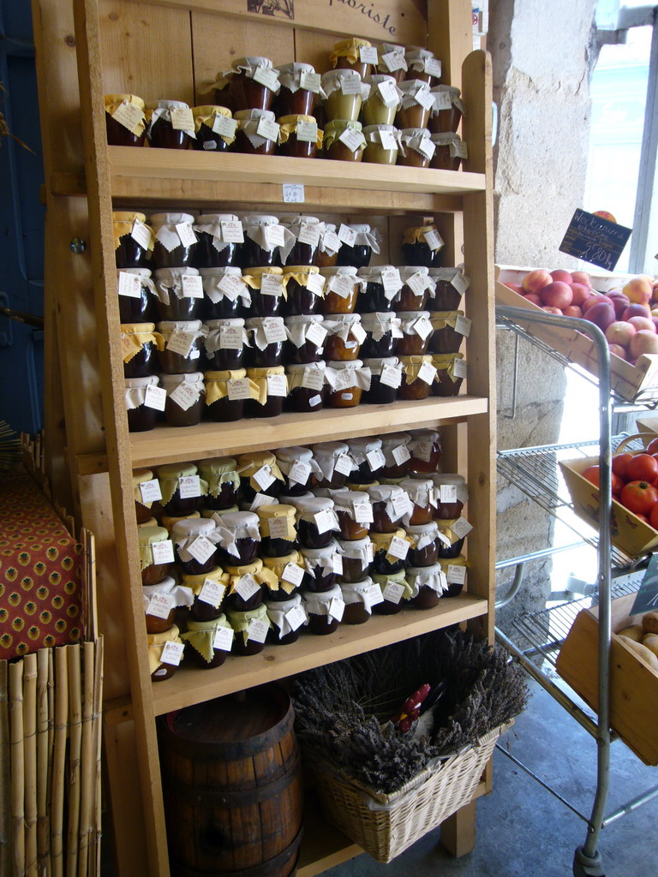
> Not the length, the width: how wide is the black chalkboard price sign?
0.15 metres
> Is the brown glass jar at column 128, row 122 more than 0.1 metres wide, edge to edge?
No
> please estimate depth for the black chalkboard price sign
2.45 metres
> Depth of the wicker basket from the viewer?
1.80 metres
